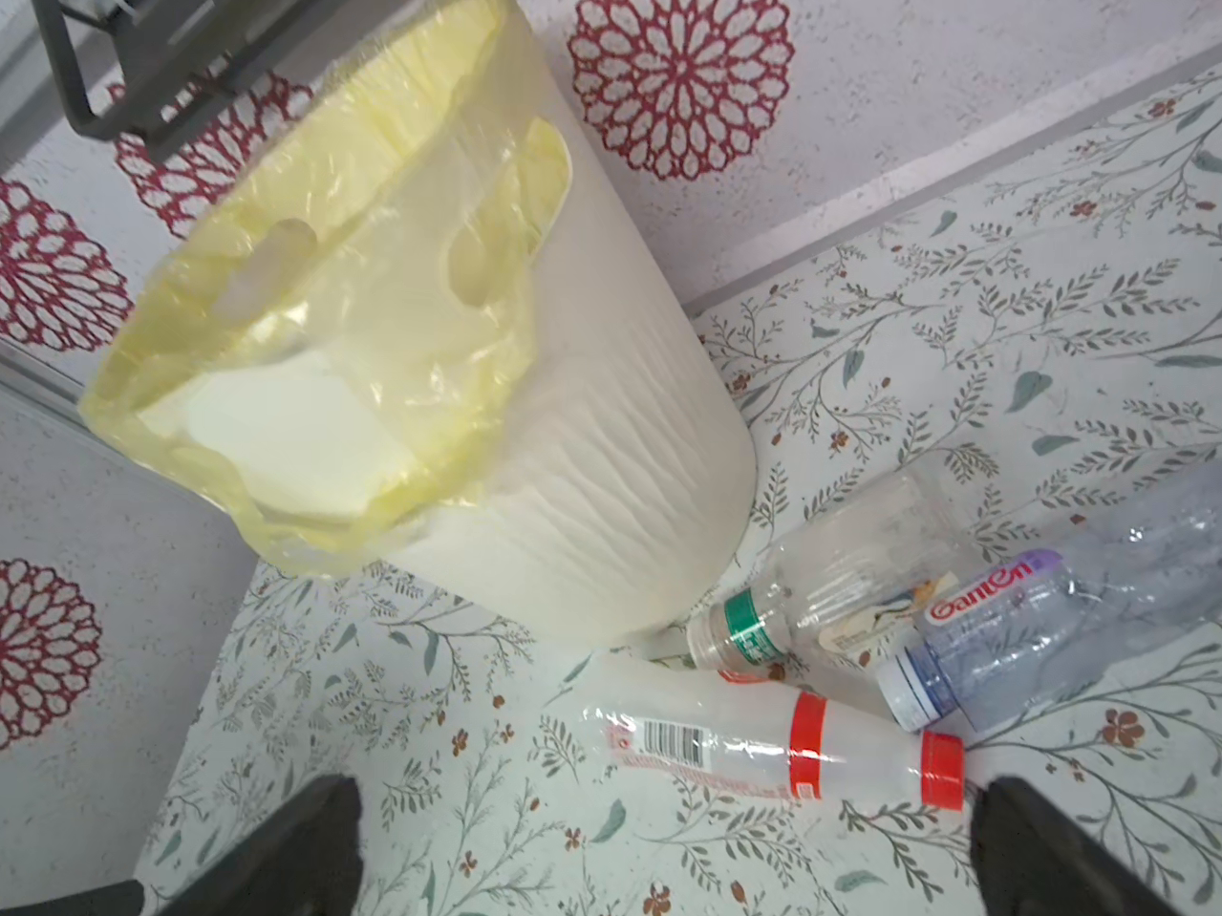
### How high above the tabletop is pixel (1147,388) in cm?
Pixel (1147,388) is 0.0 cm above the tabletop.

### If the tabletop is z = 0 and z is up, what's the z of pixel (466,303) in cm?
Measured up from the tabletop, pixel (466,303) is at 25.8 cm.

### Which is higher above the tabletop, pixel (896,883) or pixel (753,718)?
Of pixel (896,883) and pixel (753,718), pixel (753,718) is higher.

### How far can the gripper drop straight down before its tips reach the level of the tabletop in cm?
To bring its tips level with the tabletop, the hand must descend 26.4 cm.

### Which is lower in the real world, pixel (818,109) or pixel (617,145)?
Of pixel (818,109) and pixel (617,145), pixel (818,109) is lower.

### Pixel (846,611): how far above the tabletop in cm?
Pixel (846,611) is 4.9 cm above the tabletop.

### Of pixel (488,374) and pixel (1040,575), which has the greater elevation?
The one that's higher is pixel (488,374).

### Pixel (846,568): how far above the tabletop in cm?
Pixel (846,568) is 5.9 cm above the tabletop.

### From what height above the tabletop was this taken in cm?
The lens's height over the tabletop is 35.6 cm.

